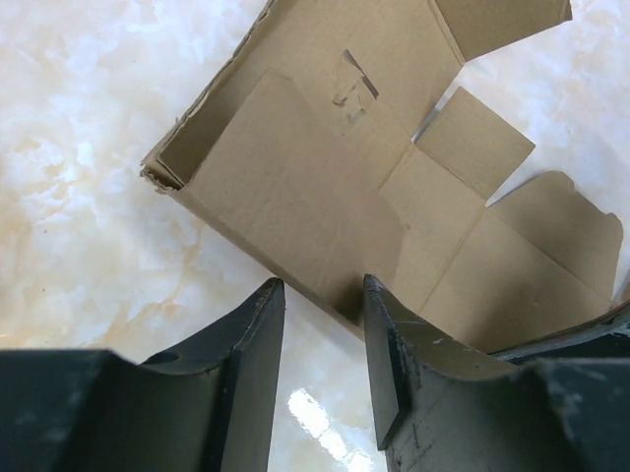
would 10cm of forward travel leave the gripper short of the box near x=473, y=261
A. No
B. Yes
A
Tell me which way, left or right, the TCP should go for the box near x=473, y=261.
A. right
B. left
A
